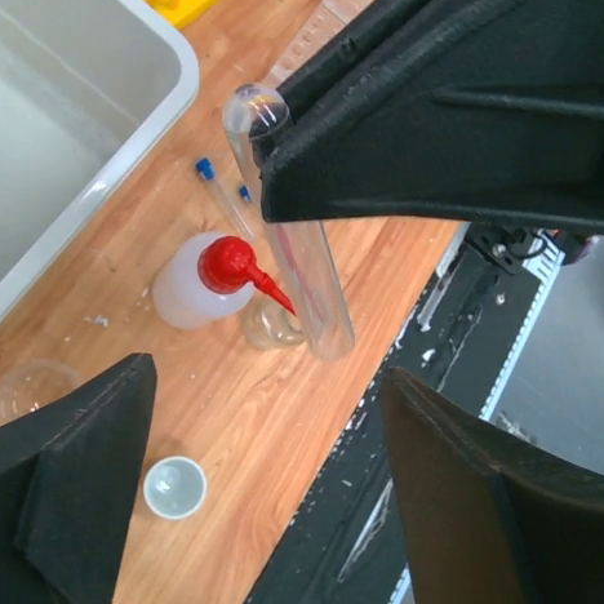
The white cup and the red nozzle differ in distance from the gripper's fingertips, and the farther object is the white cup.
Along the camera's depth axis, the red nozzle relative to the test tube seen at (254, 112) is farther.
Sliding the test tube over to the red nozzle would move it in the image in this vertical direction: down.
